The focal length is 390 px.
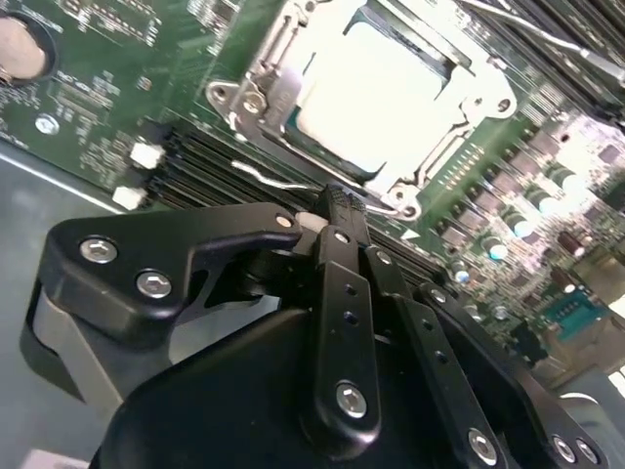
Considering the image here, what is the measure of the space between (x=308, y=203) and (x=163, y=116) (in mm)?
68

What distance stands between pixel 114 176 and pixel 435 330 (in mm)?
141

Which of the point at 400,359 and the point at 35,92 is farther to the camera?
the point at 35,92

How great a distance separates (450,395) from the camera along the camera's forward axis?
7.2 cm

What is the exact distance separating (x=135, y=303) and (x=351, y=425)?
4.0cm

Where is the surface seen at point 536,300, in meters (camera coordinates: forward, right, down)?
(0.202, 0.119, 0.036)

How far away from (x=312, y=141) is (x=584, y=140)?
0.366 feet

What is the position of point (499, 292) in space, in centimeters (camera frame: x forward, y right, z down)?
(20.0, 9.8, 3.1)

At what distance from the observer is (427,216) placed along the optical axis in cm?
17.5

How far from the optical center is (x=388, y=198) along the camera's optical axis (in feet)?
0.54

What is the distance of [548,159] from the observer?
0.529 ft

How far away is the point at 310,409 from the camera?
0.199ft

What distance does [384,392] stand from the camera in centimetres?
7.6

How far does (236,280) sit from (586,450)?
0.288 feet

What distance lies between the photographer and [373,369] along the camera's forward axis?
71 millimetres

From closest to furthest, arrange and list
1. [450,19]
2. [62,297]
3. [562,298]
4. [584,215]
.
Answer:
[62,297]
[450,19]
[584,215]
[562,298]

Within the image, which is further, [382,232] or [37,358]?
[382,232]

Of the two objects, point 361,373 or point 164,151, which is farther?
point 164,151

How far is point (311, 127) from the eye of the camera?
0.14 meters

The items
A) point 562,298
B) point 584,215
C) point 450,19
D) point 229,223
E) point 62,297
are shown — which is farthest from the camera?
point 562,298

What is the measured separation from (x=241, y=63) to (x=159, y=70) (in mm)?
30

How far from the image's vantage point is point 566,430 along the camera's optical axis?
3.25 inches

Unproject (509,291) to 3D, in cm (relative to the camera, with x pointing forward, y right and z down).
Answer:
(20.0, 10.3, 3.1)
